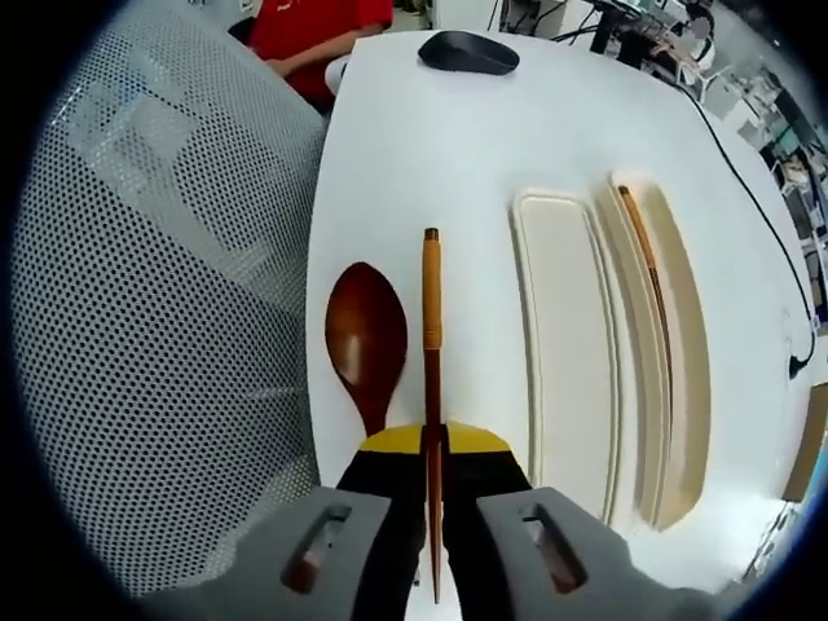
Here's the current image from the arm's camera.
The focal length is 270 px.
Operator: Could you tell me whether the dark wooden spoon @ [366, 329] would fit into a gap 8 centimeters wide?
Robot: Yes.
Operator: Report the depth value at the dark wooden spoon @ [366, 329]. Roughly is fine.
Robot: About 12 centimeters.
